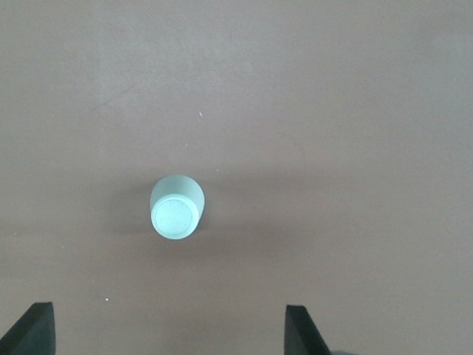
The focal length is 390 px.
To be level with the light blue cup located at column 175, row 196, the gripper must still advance 0.297 meters.
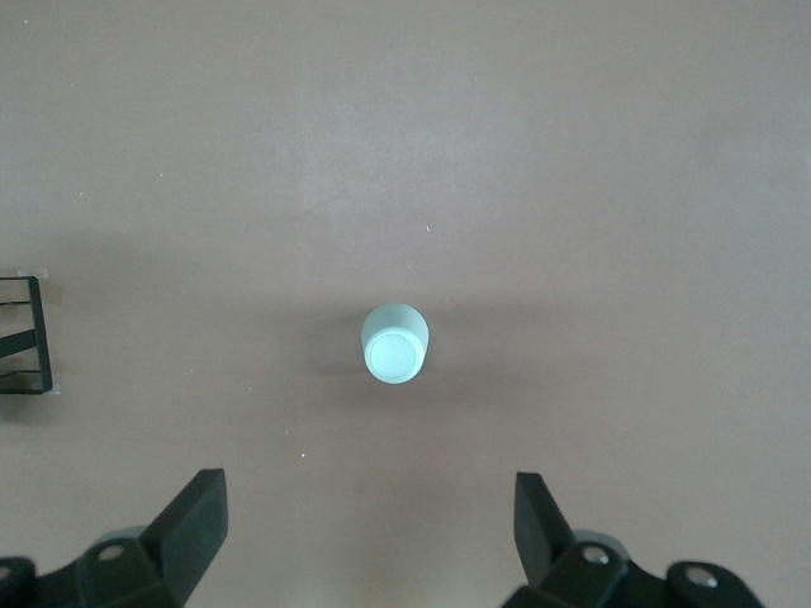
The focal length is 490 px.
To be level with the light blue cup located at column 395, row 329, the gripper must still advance 0.301 meters.
